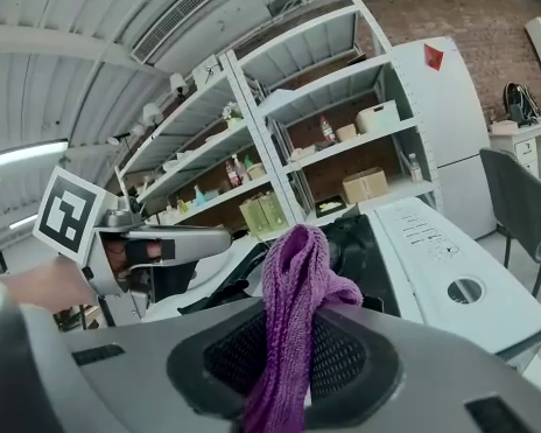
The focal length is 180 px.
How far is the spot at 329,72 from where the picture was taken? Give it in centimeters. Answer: 133.7 cm
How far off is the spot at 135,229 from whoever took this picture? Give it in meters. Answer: 0.148 m
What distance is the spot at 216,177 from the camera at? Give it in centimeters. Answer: 212.2 cm
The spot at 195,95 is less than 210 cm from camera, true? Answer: yes
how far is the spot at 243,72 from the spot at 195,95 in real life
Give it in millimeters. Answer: 435 mm
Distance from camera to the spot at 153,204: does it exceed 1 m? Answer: yes
